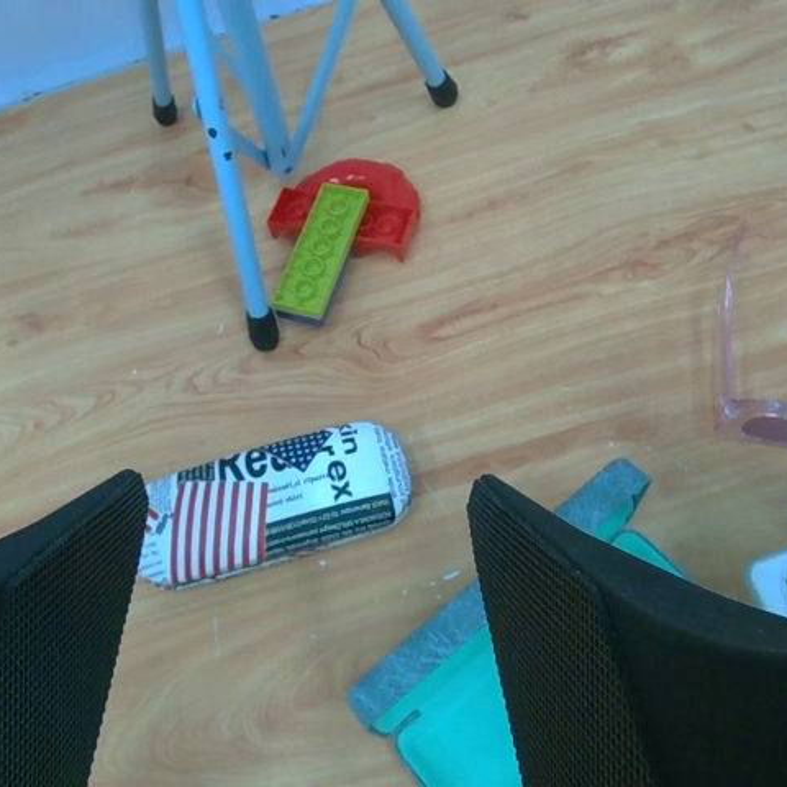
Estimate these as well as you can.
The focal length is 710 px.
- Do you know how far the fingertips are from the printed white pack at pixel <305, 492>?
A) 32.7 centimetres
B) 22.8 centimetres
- B
